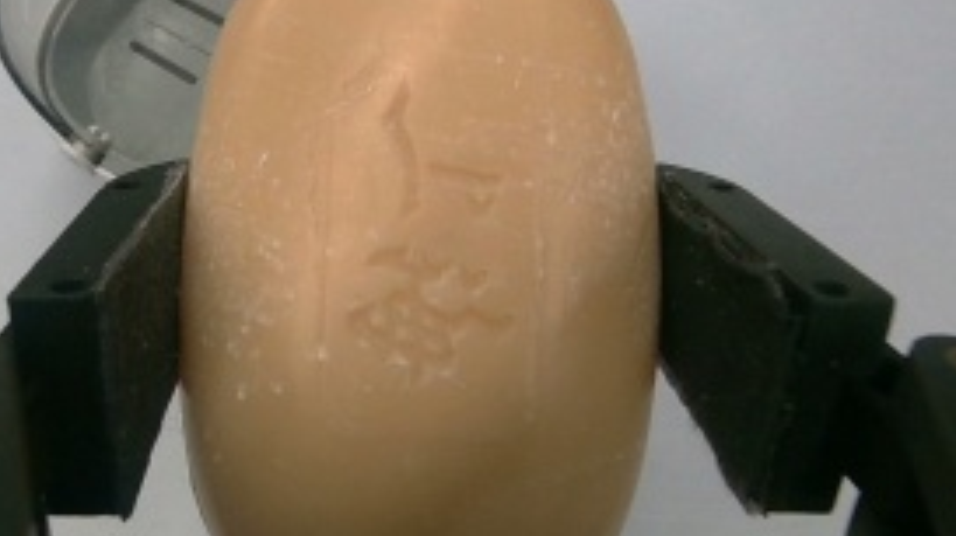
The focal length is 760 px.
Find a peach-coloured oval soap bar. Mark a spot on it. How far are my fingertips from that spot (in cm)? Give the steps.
Where the fingertips would meet: pixel (401, 202), depth ~ 10.8 cm
Peach-coloured oval soap bar: pixel (421, 239), depth ~ 7.8 cm
Ahead = object depth - fingertip depth = 7.8 - 10.8 = -3.0 cm
Right of the fingertips ~ 0.1 cm
Down from the fingertips ~ 0.5 cm
Straight-line distance = sqrt(ahead**2 + right**2 + down**2) = sqrt((-3.0)**2 + 0.1**2 + 0.5**2) = 3.0 cm
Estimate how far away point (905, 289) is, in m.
0.190
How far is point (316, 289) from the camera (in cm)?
7.8
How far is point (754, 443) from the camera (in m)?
0.077
